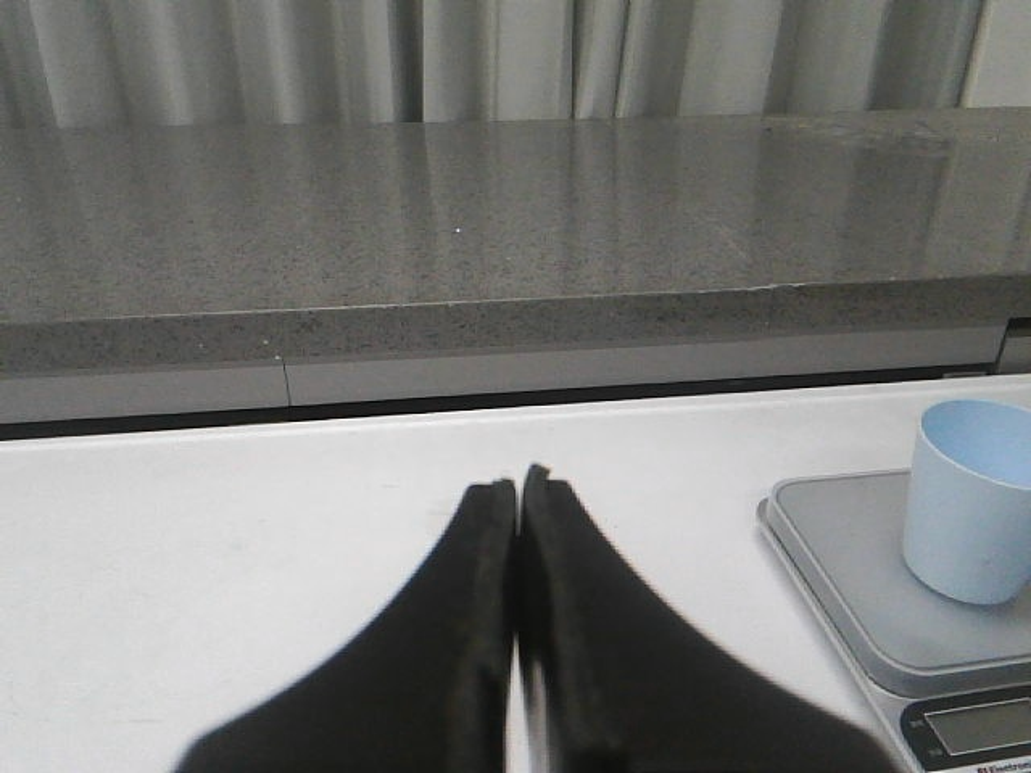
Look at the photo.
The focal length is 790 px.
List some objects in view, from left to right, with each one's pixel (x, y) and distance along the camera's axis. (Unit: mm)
gray digital scale: [948, 682], 367 mm
light blue cup: [967, 529], 372 mm

